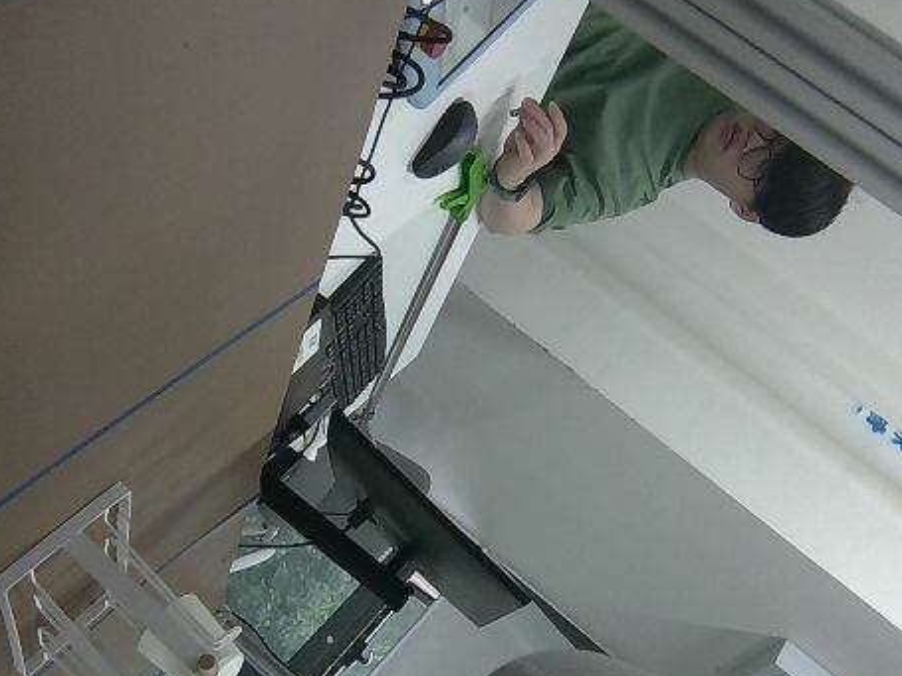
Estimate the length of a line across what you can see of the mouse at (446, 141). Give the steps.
Physical size ≈ 10.3 cm
Endpoints: (415, 173), (475, 113)
Size in the image = √((475 − 415)² + (173 − 113)²) = 85 px
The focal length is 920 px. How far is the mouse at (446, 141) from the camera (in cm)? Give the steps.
Depth = focal length × physical size ÷ size in the image = 920 × 10.3 ÷ 85 = 111.5 cm
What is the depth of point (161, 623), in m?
0.74
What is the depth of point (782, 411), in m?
2.52
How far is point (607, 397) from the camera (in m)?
2.40
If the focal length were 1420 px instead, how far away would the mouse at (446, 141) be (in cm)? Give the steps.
Depth = focal length × physical size ÷ size in the image = 1420 × 10.3 ÷ 85 = 172.1 cm
